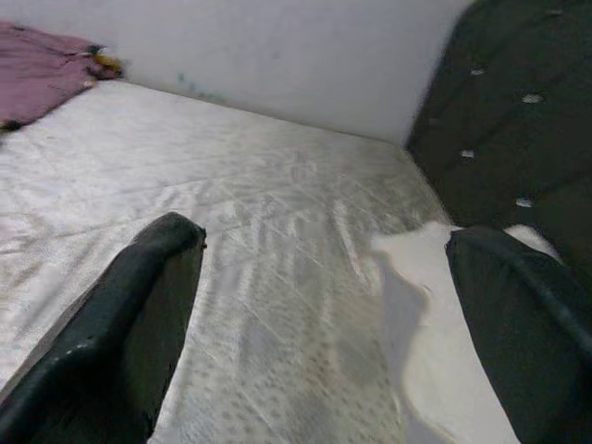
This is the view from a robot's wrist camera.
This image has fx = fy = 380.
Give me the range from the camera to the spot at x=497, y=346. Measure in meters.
I'd say 0.081 meters.
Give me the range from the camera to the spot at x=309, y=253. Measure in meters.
I'd say 0.752 meters.
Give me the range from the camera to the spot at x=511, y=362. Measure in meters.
I'd say 0.076 meters.
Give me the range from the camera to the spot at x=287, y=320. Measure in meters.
I'd say 0.597 meters.
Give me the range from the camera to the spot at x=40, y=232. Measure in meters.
I'd say 0.626 meters.
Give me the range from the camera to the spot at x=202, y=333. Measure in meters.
I'd say 0.536 meters.
